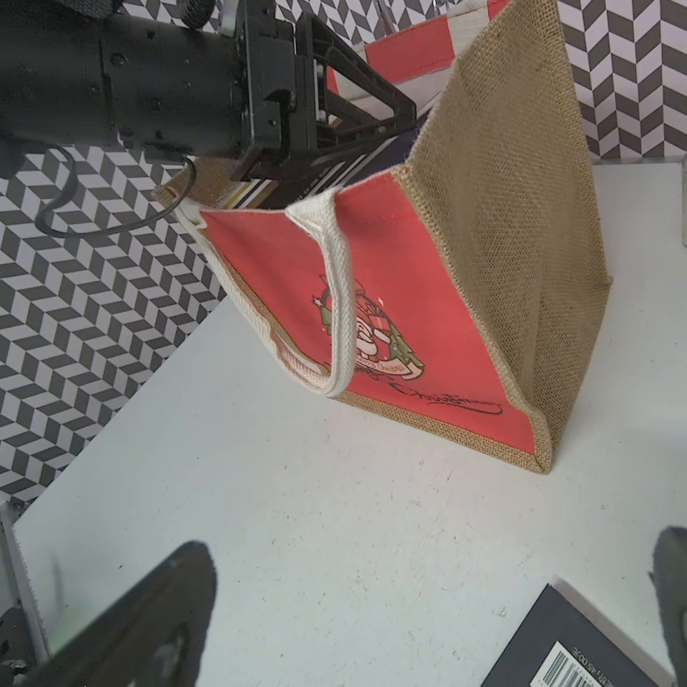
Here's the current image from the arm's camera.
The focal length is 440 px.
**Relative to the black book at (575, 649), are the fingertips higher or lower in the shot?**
higher

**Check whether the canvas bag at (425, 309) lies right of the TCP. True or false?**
true

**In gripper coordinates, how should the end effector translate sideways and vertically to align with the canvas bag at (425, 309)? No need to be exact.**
2 centimetres right, 2 centimetres down

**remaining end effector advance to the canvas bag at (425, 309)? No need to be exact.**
15 centimetres

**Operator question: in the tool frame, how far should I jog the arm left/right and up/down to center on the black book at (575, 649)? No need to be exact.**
10 centimetres right, 18 centimetres down

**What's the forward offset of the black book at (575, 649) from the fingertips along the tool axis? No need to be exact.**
8 centimetres

